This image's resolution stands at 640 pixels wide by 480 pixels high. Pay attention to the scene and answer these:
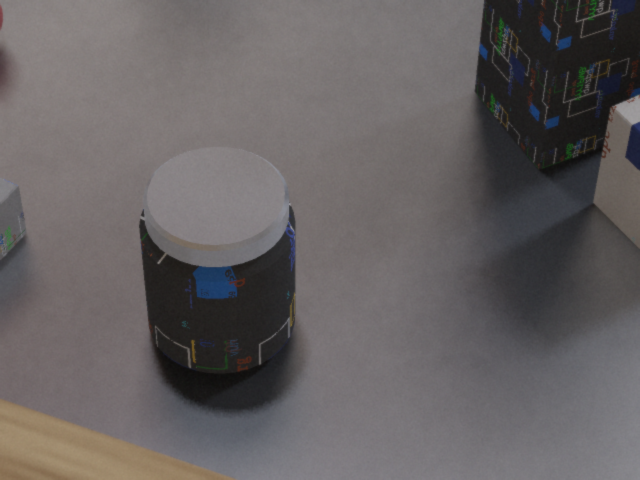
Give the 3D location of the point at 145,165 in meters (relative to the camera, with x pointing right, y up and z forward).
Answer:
(-0.098, 0.042, 0.948)

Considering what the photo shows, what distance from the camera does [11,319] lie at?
2.855 feet

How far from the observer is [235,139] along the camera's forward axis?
0.96 meters

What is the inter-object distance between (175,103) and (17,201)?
0.13 metres

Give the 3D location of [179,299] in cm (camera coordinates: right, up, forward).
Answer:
(-6.7, -2.8, 80.5)

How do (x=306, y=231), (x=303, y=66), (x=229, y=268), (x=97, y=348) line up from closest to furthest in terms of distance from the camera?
(x=229, y=268) → (x=97, y=348) → (x=306, y=231) → (x=303, y=66)

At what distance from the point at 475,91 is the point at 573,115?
0.08 m

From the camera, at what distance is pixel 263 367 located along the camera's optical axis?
2.790 feet

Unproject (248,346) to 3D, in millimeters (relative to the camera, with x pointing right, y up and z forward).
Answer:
(-35, -52, 829)

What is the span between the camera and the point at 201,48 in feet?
3.34

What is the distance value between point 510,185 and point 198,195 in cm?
21.6

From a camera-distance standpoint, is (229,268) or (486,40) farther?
(486,40)

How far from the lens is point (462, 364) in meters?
0.85

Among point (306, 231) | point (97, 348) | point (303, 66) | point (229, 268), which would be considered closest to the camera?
point (229, 268)

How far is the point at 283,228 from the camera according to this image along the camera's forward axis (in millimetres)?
799

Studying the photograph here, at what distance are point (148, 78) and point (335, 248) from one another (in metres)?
0.17

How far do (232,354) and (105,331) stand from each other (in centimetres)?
7.6

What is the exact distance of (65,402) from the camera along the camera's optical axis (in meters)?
0.83

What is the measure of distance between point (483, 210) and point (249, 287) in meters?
0.18

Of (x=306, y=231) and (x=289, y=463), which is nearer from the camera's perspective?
(x=289, y=463)

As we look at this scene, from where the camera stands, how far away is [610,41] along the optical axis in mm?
900

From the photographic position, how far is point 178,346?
2.734 ft
